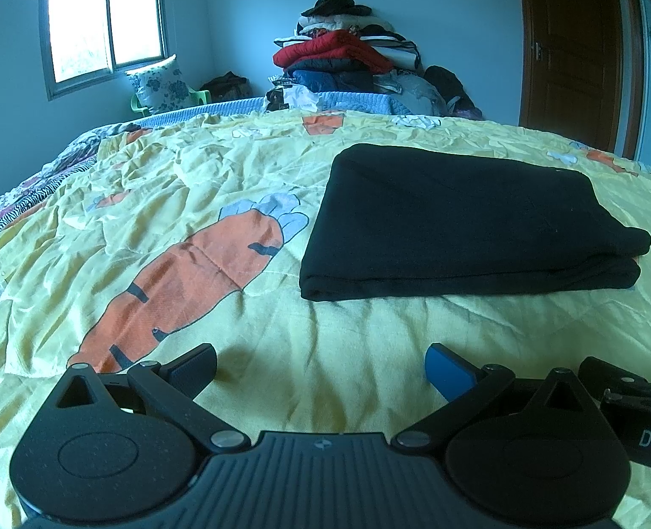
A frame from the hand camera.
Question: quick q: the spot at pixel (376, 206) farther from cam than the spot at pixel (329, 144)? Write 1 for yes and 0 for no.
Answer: 0

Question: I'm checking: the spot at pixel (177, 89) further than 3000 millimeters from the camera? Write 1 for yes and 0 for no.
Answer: 0

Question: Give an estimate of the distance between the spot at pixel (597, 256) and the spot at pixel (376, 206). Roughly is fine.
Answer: around 167 millimeters

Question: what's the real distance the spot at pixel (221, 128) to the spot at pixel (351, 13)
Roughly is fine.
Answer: around 1707 millimeters

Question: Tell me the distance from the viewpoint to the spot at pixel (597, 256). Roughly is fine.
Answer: around 162 millimeters

